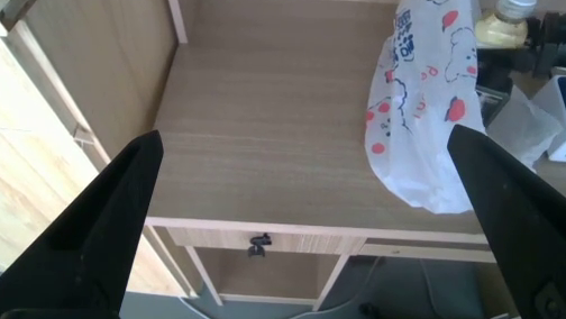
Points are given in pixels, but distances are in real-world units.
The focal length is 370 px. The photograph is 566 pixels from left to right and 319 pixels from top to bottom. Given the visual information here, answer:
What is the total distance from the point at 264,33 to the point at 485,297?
3.221 feet

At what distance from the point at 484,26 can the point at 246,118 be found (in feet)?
1.100

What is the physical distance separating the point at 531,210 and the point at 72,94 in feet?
1.304

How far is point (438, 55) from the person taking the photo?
46.3cm

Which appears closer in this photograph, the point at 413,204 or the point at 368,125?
the point at 413,204

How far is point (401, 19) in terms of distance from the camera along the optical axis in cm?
54.4

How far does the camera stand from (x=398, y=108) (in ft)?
1.617

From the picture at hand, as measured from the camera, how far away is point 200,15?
2.256ft

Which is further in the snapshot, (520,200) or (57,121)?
(57,121)

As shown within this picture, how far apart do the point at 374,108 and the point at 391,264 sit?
77.6 centimetres

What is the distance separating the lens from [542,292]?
89 mm

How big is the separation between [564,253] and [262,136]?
18.52 inches

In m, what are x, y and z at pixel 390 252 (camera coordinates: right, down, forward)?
(0.163, 0.143, 0.583)

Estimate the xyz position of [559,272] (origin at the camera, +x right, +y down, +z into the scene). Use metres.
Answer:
(0.060, 0.025, 0.084)

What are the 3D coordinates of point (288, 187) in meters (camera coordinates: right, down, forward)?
(0.005, 0.037, 0.497)

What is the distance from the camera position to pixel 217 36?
658 millimetres

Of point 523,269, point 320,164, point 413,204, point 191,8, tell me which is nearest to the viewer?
point 523,269

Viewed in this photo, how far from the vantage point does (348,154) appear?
1.743ft

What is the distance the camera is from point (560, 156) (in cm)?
53.1

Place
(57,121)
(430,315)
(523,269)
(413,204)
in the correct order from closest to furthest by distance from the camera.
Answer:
(523,269) → (57,121) → (413,204) → (430,315)

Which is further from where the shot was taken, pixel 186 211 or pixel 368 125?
pixel 368 125

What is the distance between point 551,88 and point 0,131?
71.2 centimetres

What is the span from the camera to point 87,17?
1.249 ft
